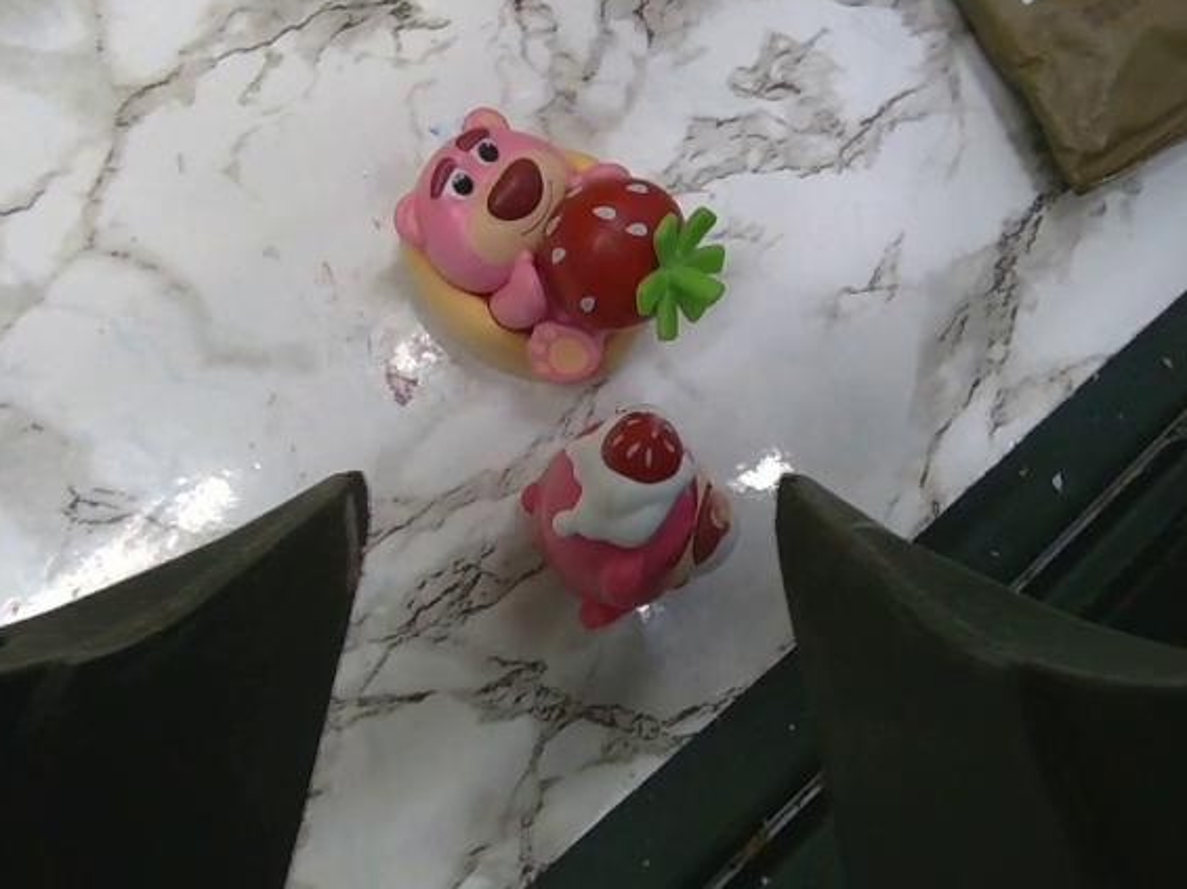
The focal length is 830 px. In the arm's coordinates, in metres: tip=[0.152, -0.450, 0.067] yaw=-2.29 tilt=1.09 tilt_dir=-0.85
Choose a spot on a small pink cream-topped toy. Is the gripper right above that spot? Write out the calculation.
Small pink cream-topped toy: at (627, 511)
Where the gripper would land: (568, 498)
Offset right in the image ≈ 0.008 m
Offset up in the image ≈ -0.003 m
Image right, in the arm's axes = (cos(yaw), sin(yaw)) = (cos(-2.29), sin(-2.29)) = (-0.659, -0.752)
Image up, in the arm's axes = (-sin(yaw), cos(yaw)) = (0.752, -0.659)
Move = offset right × image right + offset up × image up = 0.008 × (-0.659, -0.752) + (-0.003) × (0.752, -0.659) = (-0.008, -0.004) m
Target = tip + move = (0.152, -0.450) + (-0.008, -0.004) = (0.144, -0.454) m
Distance to move = √((-0.008)² + (-0.004)²) = 0.009 m
Lined up (within 0.02 m)? 0.009 < 0.02, so yes
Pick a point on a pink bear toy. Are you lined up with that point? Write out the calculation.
Pink bear toy: at (536, 238)
Where the gripper would land: (568, 498)
Offset right in the image ≈ -0.004 m
Offset up in the image ≈ 0.053 m
Image right, in the arm's axes = (cos(yaw), sin(yaw)) = (cos(-2.29), sin(-2.29)) = (-0.659, -0.752)
Image up, in the arm's axes = (-sin(yaw), cos(yaw)) = (0.752, -0.659)
Move = offset right × image right + offset up × image up = -0.004 × (-0.659, -0.752) + 0.053 × (0.752, -0.659) = (0.042, -0.032) m
Target = tip + move = (0.152, -0.450) + (0.042, -0.032) = (0.194, -0.482) m
Distance to move = √(0.042² + (-0.032)²) = 0.053 m
Lined up (within 0.02 m)? 0.053 ≥ 0.02, so no
